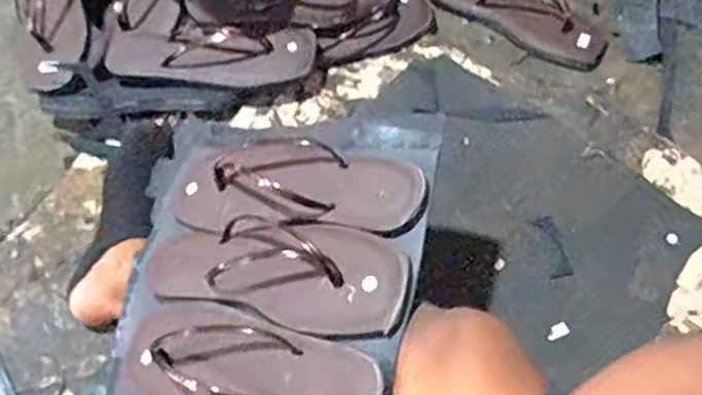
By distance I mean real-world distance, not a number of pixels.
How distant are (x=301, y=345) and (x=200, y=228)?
173 millimetres

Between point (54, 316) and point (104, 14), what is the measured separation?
0.407 metres

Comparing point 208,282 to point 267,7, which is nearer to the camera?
point 208,282

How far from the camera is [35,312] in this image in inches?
28.00

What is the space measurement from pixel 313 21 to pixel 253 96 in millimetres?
125

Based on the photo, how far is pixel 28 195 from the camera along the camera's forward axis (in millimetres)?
817

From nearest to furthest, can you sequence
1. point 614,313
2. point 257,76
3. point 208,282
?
point 208,282, point 614,313, point 257,76

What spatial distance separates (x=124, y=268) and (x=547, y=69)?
0.574 metres

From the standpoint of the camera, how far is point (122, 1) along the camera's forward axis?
89.0 centimetres

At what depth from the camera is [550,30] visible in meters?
0.890

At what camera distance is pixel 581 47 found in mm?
871

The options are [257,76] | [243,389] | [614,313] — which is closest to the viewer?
[243,389]

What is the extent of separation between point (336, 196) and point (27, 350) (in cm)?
37.3

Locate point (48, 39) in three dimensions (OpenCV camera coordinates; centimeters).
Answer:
(-38.2, -19.9, 85.8)

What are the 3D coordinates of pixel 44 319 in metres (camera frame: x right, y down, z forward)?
(-0.323, 0.129, 0.707)

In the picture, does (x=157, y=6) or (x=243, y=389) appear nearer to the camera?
(x=243, y=389)

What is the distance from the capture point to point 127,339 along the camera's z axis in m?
0.628

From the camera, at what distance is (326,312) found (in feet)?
1.748

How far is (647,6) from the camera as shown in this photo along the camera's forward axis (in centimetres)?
90.8

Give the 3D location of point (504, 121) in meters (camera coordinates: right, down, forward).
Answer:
(0.188, -0.093, 0.812)

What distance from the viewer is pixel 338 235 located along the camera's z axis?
55.9 cm

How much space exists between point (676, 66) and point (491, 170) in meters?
0.315

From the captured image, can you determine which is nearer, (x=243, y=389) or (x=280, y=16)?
(x=243, y=389)
